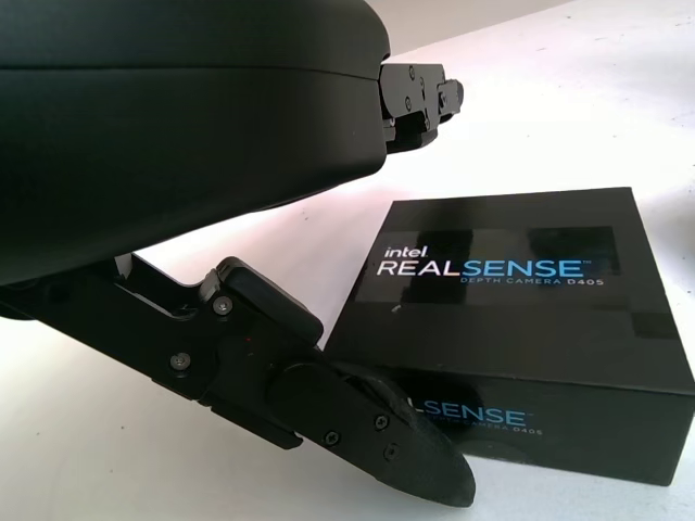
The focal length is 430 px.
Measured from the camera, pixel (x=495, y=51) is 34.4 centimeters away.
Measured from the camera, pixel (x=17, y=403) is 21.2 centimeters away.
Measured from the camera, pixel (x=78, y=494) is 16.3 centimeters away.
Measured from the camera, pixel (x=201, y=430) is 16.8 centimeters away.
